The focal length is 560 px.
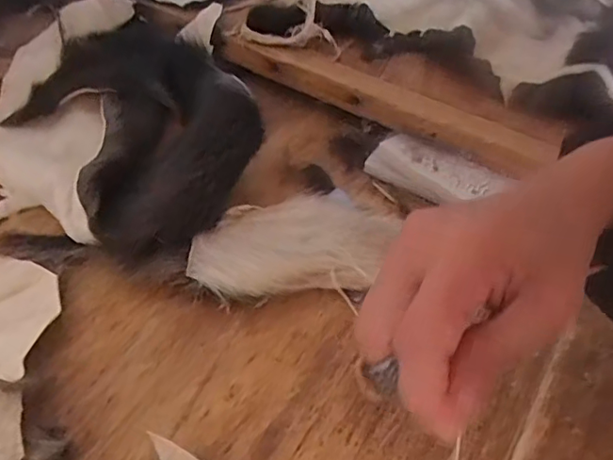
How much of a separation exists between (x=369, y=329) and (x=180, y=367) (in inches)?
6.42

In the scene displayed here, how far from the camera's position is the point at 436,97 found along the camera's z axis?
44.2cm

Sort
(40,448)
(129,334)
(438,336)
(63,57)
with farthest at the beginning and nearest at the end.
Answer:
(63,57)
(129,334)
(40,448)
(438,336)

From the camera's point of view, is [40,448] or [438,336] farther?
[40,448]

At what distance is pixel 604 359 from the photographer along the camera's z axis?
33.8 centimetres

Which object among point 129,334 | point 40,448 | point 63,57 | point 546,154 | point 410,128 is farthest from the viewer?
point 63,57

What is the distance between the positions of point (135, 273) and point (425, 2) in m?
0.357

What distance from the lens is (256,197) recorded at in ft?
1.439

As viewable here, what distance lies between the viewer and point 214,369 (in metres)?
0.325

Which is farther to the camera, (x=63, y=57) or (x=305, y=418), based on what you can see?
(x=63, y=57)

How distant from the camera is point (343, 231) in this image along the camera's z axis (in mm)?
382

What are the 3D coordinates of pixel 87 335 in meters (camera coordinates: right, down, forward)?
(-0.132, 0.063, 0.341)

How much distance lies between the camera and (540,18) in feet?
1.688

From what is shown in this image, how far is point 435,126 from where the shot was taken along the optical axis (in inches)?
16.86

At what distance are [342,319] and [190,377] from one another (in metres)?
0.097

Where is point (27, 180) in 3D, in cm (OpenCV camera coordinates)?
(-19.9, -3.5, 40.4)

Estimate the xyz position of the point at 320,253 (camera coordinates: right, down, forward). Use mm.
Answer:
(9, 15, 367)

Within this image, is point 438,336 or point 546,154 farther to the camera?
point 546,154

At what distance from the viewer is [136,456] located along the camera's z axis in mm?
293

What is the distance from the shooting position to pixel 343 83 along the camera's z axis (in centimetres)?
45.0

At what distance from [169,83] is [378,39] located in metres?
0.184

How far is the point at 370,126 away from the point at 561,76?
150mm

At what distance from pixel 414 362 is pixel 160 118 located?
0.349 m
